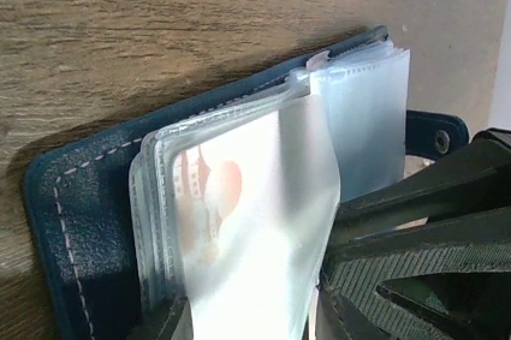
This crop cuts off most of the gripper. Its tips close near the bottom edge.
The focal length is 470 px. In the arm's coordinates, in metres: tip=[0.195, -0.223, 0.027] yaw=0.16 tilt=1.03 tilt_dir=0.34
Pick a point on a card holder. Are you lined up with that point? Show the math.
Card holder: pixel (76, 184)
Spot straight below the gripper: (216, 310)
Offset right in the picture ≈ -0.024 m
Offset up in the picture ≈ 0.034 m
Picture right, in the arm's axes = (cos(yaw), sin(yaw)) = (cos(0.16), sin(0.16)) = (0.987, 0.159)
Picture up, in the arm's axes = (-sin(yaw), cos(yaw)) = (-0.159, 0.987)
Move = offset right · picture right + offset up · picture up = -0.024 · (0.987, 0.159) + 0.034 · (-0.159, 0.987) = (-0.029, 0.030) m
New position = tip + move = (0.195, -0.223) + (-0.029, 0.030) = (0.166, -0.193) m
Length of the move = √((-0.029)² + 0.030²) = 0.042 m
Lined up (within 0.02 m)? 0.042 ≥ 0.02, so no
